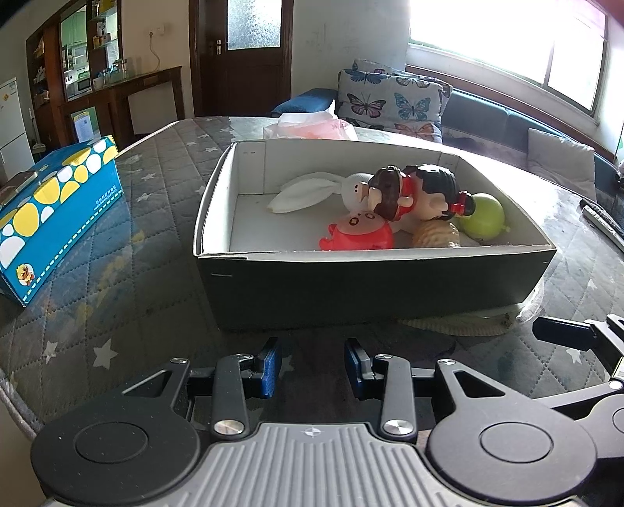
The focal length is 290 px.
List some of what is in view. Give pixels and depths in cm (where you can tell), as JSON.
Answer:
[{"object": "butterfly cushion", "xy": [394, 100], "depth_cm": 133.0}, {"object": "dark wooden door", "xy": [253, 58], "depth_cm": 176.5}, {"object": "bright window", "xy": [506, 46]}]

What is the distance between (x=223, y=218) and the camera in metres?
0.219

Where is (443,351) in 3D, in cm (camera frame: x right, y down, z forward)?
(9.2, 5.4, 18.8)

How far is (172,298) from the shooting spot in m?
0.212

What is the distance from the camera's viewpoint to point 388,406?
0.069 meters

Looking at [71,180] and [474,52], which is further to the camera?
[474,52]

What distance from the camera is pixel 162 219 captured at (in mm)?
290

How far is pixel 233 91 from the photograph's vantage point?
6.464 ft

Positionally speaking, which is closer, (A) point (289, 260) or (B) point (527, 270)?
(A) point (289, 260)

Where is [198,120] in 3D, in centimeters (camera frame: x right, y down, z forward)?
(-28.2, -37.9, 60.1)

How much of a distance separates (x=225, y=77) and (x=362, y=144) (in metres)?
2.319

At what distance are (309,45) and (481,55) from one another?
156.1 cm

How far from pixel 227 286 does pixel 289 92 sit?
2.053 meters

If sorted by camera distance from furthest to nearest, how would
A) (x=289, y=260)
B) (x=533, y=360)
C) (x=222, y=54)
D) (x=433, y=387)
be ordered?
1. (x=222, y=54)
2. (x=533, y=360)
3. (x=289, y=260)
4. (x=433, y=387)

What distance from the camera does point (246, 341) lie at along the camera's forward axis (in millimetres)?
189

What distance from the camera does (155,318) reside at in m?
0.198

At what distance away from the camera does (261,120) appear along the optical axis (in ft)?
1.895

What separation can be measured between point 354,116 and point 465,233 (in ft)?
4.667
